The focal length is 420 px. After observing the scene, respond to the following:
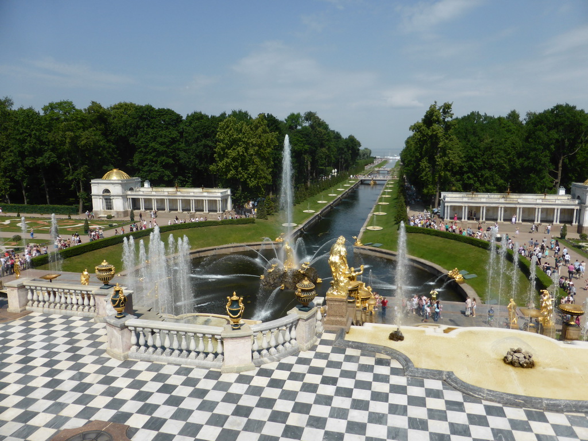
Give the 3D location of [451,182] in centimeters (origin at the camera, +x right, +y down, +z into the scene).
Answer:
(2557, -622, 6850)

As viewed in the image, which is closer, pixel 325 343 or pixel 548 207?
pixel 325 343

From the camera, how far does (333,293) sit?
54.7 feet

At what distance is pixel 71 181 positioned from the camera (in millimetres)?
75750

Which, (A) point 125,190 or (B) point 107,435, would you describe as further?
(A) point 125,190

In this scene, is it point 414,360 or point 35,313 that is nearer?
point 414,360

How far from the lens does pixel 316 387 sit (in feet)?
39.9

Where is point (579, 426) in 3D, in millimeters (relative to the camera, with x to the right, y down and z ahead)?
(7092, 5124, 10445)

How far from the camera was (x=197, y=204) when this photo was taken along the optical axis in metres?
72.4

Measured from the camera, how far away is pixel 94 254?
43219mm

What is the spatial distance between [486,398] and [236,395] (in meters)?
6.94

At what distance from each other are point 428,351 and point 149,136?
70.3 m

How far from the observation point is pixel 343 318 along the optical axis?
1616 cm

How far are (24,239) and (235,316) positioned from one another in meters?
43.6

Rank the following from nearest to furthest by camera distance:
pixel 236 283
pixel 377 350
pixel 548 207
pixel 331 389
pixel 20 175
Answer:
pixel 331 389, pixel 377 350, pixel 236 283, pixel 548 207, pixel 20 175

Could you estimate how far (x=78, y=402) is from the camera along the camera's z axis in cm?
1148

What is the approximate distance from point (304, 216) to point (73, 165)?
40.8 meters

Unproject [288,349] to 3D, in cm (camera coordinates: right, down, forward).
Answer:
(-18, 433, 1412)

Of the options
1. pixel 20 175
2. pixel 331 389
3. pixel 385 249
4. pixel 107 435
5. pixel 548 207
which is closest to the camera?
pixel 107 435

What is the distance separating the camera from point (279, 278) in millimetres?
37656

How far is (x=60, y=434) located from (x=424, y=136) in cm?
6593

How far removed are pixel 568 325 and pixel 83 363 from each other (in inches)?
748

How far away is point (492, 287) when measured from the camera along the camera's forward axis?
1398 inches
